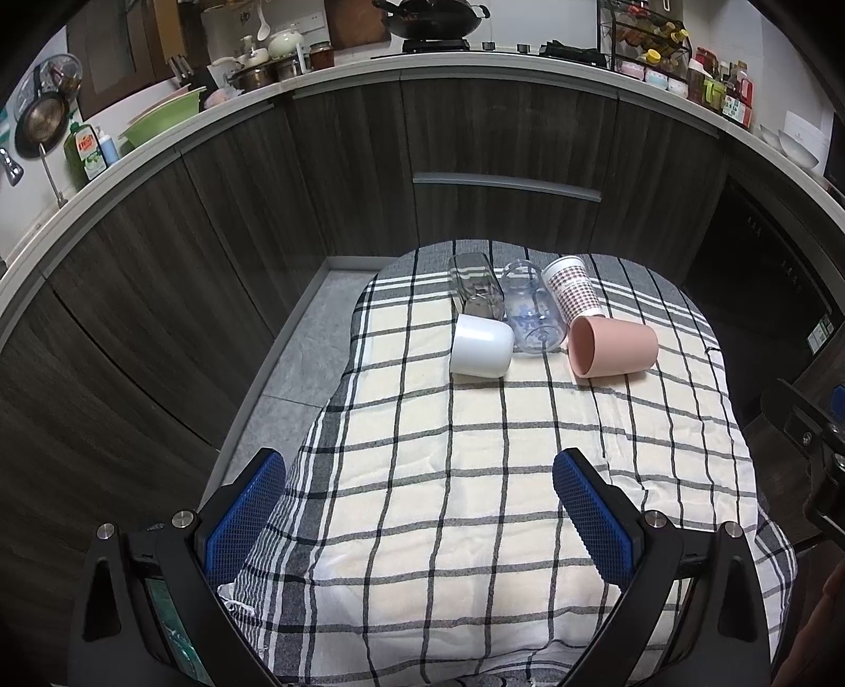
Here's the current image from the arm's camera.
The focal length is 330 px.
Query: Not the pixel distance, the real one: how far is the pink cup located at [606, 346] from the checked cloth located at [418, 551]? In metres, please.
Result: 0.287 metres
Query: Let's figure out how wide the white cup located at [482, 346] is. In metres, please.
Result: 0.065 metres
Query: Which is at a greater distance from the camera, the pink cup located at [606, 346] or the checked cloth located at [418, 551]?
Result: the pink cup
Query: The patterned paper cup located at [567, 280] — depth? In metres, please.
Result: 0.387 metres
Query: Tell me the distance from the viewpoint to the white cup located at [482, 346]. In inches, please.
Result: 13.2 inches
